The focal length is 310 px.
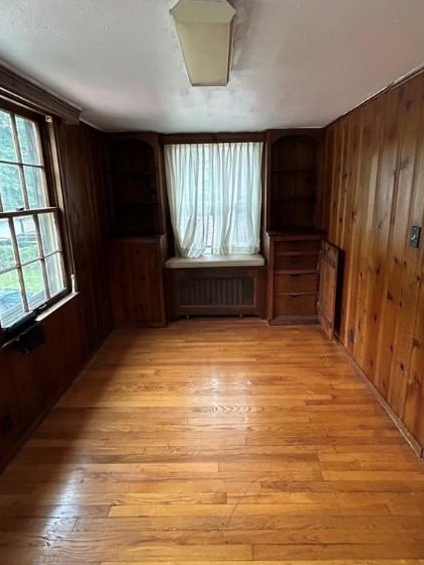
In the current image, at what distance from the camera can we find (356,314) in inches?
104

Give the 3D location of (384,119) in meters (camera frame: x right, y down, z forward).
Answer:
(1.20, -1.13, 2.01)

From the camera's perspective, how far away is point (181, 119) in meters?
2.80

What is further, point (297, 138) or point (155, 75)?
point (297, 138)

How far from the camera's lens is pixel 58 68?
1.67m

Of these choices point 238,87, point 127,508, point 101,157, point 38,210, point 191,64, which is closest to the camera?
point 191,64

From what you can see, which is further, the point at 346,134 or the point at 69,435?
the point at 346,134

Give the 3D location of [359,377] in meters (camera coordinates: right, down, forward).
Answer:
(1.22, 0.77, 2.54)

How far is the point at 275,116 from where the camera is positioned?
2736mm

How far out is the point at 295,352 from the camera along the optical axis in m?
2.98

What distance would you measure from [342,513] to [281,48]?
223 cm

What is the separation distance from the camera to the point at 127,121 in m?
2.87

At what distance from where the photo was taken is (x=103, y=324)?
3.37 metres

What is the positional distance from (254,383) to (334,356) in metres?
0.88

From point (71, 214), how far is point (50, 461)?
1826mm

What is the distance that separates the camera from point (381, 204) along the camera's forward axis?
6.91ft

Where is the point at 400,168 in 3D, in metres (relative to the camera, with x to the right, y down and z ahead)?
(1.20, -0.73, 1.86)

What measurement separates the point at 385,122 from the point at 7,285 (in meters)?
2.71

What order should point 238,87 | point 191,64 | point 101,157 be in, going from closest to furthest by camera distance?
point 191,64
point 238,87
point 101,157

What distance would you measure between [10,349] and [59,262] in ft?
3.07

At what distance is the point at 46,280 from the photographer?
2.43m

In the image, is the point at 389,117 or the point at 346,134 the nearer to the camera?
the point at 389,117

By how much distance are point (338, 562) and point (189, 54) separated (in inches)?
88.4
